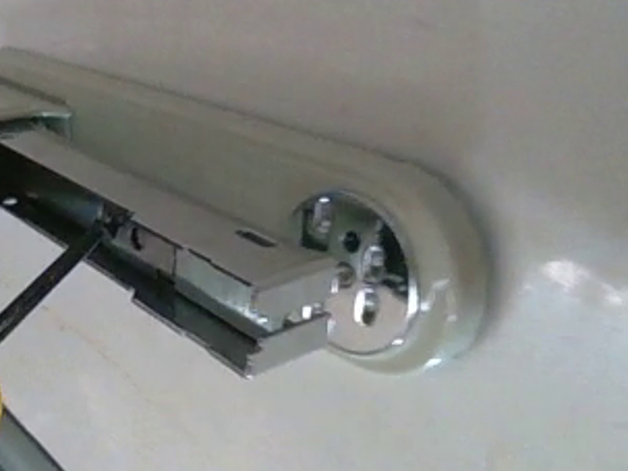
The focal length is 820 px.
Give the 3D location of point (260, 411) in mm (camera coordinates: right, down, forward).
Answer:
(-12, 39, 180)

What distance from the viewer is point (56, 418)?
248 millimetres

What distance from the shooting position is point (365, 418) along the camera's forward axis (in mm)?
160

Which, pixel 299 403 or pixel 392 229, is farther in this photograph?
pixel 299 403

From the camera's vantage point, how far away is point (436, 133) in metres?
0.134

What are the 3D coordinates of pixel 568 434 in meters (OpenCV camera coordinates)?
(0.039, 0.031, 0.131)

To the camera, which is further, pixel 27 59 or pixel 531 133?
pixel 27 59

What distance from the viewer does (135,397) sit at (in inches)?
8.39

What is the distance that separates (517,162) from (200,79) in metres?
0.071

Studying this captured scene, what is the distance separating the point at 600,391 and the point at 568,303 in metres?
0.014

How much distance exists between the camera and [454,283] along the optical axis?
5.23 inches

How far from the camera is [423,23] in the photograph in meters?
0.131

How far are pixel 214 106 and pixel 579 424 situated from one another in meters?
0.090

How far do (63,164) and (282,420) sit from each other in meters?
0.071

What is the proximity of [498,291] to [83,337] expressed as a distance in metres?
0.132

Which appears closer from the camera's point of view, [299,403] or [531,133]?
[531,133]

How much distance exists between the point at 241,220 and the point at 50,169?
0.041 meters

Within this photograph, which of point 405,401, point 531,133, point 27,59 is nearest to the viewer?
point 531,133

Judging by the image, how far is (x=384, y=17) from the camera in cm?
13.5

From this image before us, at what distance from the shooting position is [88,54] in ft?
0.627

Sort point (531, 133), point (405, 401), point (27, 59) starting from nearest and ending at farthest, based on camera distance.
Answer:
1. point (531, 133)
2. point (405, 401)
3. point (27, 59)

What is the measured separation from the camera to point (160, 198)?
0.144 metres

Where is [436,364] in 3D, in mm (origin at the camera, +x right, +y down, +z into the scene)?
(20, 22, 142)
